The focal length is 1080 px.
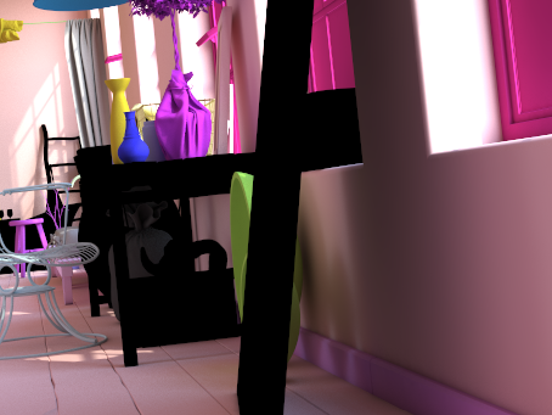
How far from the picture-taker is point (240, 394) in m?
3.25

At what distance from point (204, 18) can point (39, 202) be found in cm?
729

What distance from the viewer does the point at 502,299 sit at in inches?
97.1

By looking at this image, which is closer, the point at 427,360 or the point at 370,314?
the point at 427,360

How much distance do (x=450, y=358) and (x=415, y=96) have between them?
672 mm

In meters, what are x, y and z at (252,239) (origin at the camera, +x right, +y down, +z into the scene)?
(-0.07, 0.10, 3.31)

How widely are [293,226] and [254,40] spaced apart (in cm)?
225

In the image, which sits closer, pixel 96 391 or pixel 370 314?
pixel 370 314

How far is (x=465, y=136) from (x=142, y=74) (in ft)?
20.4

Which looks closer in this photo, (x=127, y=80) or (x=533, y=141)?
(x=533, y=141)

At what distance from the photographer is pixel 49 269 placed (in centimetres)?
531

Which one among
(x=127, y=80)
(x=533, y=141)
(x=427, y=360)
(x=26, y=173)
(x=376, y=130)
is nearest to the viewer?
(x=533, y=141)

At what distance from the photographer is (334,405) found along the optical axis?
10.7 ft

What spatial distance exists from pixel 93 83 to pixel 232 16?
6.88 m

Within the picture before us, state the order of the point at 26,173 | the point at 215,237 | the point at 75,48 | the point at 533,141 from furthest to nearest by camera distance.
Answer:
1. the point at 26,173
2. the point at 75,48
3. the point at 215,237
4. the point at 533,141

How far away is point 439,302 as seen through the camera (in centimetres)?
283

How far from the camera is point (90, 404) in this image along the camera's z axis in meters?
3.57

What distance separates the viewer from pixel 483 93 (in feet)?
9.27

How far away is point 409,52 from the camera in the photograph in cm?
285

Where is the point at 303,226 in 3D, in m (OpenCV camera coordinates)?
(0.10, 0.07, 4.08)

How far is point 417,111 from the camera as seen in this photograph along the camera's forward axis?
283 centimetres

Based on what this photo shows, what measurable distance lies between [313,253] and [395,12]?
1.28 meters

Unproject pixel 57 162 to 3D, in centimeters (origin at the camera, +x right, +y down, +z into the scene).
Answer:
(-274, -56, 1334)
